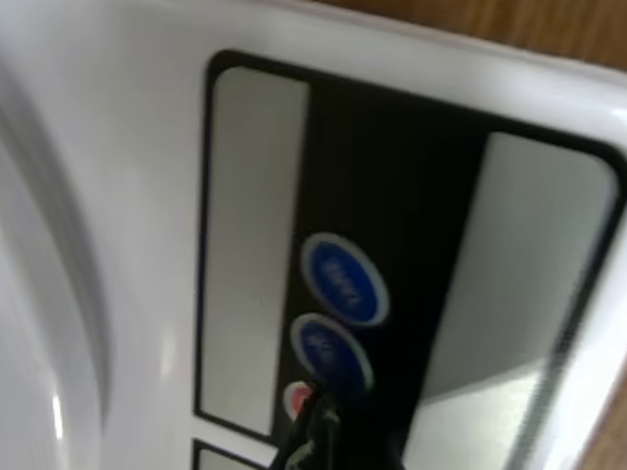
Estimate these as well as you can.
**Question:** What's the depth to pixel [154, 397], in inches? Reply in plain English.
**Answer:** It's about 4.7 in away.

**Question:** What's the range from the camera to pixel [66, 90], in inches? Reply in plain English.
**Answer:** That's 3.9 in.

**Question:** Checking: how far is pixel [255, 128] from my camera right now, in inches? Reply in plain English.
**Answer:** Somewhere near 3.3 in.

